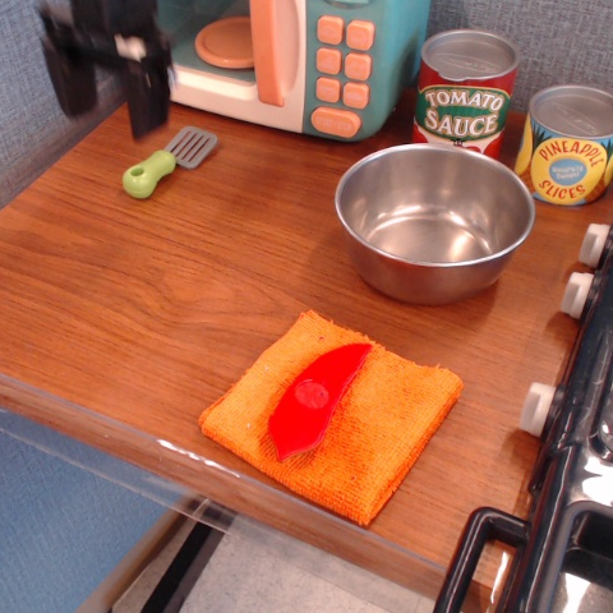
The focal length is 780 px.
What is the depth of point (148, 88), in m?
0.454
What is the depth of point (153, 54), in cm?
45.1
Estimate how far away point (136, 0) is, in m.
0.458
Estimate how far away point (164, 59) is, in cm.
44.8
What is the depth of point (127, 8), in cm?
45.4
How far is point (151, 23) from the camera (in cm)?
45.9
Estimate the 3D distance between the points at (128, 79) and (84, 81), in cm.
6.4
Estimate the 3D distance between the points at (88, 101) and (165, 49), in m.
0.093
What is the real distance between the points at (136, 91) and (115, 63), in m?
0.027
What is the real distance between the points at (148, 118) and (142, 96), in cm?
1.5
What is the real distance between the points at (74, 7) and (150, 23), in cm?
4.4
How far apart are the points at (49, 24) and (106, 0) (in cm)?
6.5
